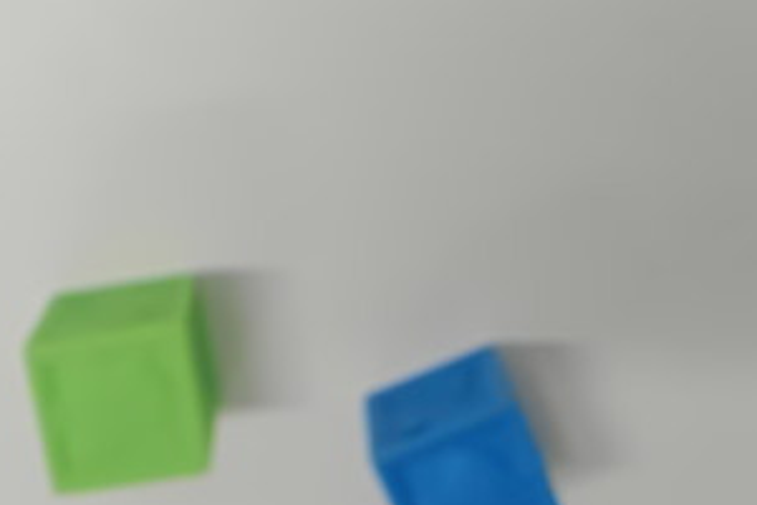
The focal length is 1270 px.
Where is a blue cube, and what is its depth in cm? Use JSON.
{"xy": [460, 463], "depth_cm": 44.0}
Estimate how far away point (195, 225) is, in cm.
46.8
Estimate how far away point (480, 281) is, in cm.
47.6
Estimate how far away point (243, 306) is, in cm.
47.6
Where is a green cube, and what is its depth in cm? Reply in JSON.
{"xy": [117, 359], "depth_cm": 42.2}
